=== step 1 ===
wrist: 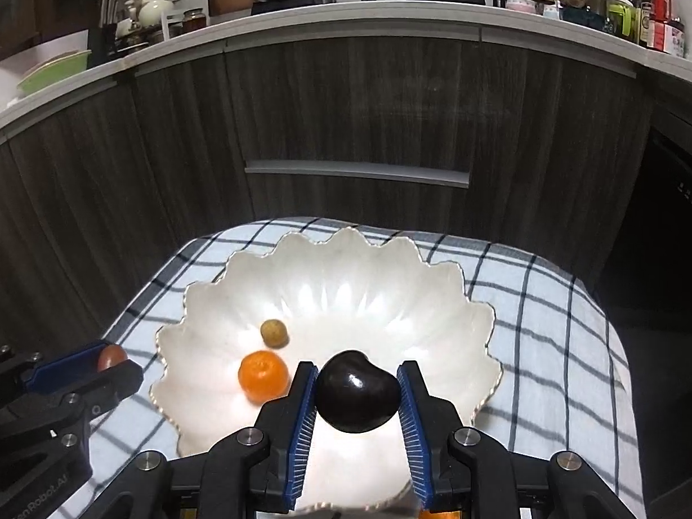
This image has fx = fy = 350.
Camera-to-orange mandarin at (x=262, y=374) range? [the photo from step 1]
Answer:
26.8 cm
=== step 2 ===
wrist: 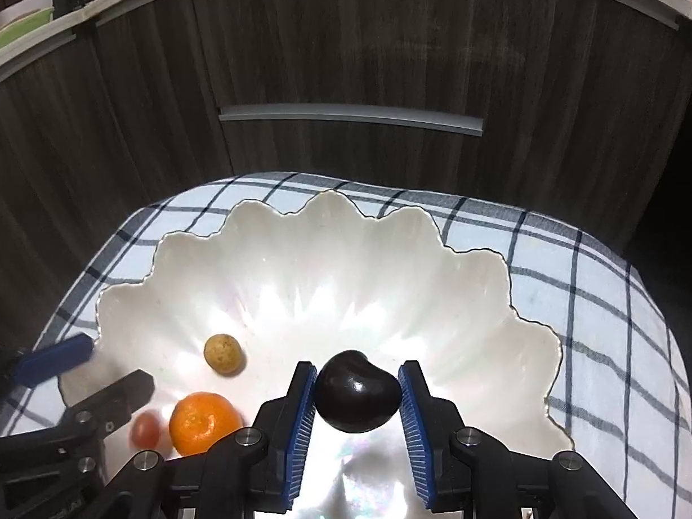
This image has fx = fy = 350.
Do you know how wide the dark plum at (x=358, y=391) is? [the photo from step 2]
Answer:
2.8 cm
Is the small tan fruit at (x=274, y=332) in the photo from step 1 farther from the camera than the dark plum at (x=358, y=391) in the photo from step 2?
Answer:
yep
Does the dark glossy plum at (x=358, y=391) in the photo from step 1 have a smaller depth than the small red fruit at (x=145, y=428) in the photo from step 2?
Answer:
yep
